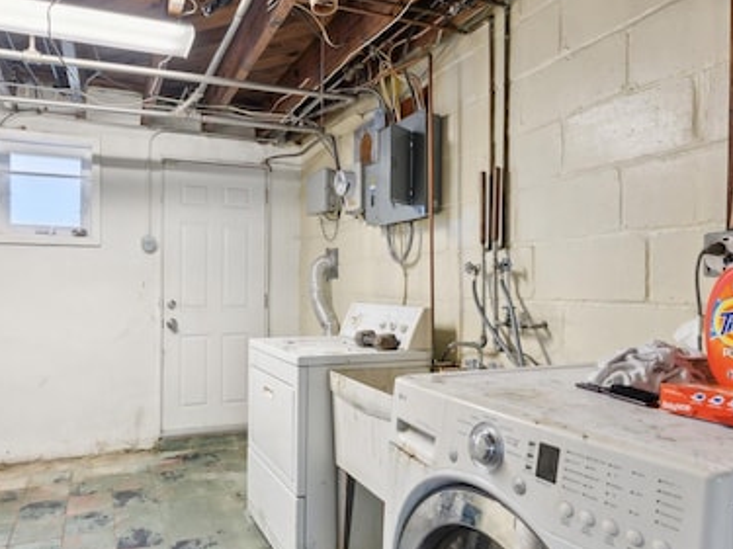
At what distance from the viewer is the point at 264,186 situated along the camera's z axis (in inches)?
150

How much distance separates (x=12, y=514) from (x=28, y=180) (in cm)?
203

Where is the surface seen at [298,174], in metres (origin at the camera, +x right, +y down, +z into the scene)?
(-0.57, -0.78, 3.95)

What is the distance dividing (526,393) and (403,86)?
78.9 inches

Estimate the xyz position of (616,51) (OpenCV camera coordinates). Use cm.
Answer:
(72, -65, 162)

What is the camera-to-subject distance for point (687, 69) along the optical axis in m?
1.44

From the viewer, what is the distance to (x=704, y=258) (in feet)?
4.40

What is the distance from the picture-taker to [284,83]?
3287mm

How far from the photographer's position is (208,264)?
3.59 m

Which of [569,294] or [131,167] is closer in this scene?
[569,294]

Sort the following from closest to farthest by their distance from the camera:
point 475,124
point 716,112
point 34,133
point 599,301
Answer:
1. point 716,112
2. point 599,301
3. point 475,124
4. point 34,133

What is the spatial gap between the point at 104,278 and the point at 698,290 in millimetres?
3234

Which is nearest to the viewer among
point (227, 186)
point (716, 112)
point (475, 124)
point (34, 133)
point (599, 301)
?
point (716, 112)

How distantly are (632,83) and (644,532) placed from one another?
1332 mm

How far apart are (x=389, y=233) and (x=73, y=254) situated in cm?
213

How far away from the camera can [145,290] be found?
133 inches

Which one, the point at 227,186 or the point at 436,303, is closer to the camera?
the point at 436,303

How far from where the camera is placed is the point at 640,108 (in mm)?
1549

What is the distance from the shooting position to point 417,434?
1039 millimetres

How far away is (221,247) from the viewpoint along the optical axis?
3.65 metres

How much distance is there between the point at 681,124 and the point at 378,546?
1788 mm

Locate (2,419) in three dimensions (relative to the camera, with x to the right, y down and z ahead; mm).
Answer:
(-2345, 931, 2896)

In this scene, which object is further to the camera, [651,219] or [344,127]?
[344,127]
